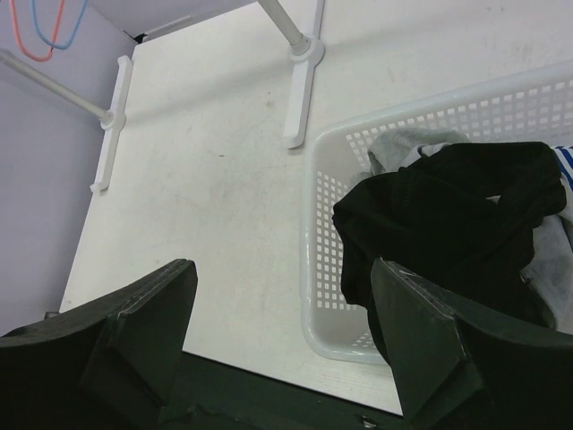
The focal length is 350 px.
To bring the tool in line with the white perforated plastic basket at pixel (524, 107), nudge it right.
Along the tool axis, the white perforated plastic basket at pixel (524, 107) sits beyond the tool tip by 22.5 centimeters.
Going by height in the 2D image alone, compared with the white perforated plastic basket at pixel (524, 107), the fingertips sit lower.
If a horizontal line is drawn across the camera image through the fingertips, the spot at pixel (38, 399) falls below it.
